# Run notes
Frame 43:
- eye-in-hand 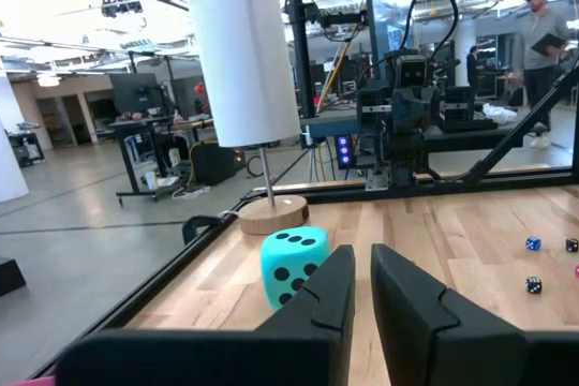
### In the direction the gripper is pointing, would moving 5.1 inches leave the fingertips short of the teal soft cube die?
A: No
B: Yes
B: Yes

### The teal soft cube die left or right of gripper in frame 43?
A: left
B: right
A: left

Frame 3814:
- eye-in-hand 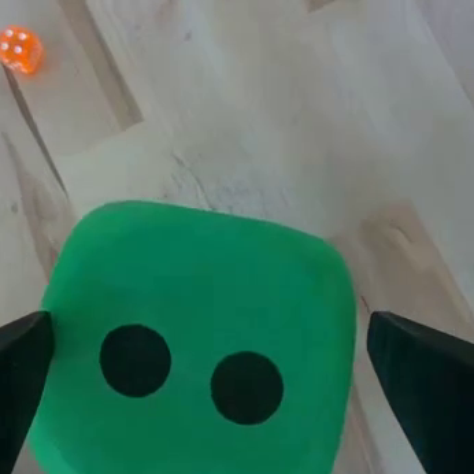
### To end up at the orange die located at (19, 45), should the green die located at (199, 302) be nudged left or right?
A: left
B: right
A: left

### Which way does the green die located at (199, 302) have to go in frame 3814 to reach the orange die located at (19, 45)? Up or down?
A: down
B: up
B: up

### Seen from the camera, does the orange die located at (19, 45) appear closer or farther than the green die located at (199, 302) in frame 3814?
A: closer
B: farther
B: farther

